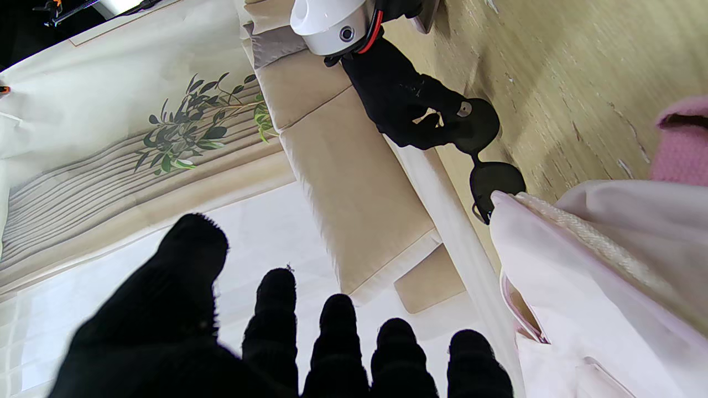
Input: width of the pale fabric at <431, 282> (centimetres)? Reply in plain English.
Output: A grasp on the pale fabric at <431, 282> requires a jaw opening of about 7.4 cm.
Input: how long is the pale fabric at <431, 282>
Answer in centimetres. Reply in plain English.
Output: The longest visible dimension of the pale fabric at <431, 282> is 11.4 cm.
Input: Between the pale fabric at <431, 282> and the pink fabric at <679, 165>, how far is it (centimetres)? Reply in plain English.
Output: As the crow flies, the pink fabric at <679, 165> to the pale fabric at <431, 282> is 43.3 cm.
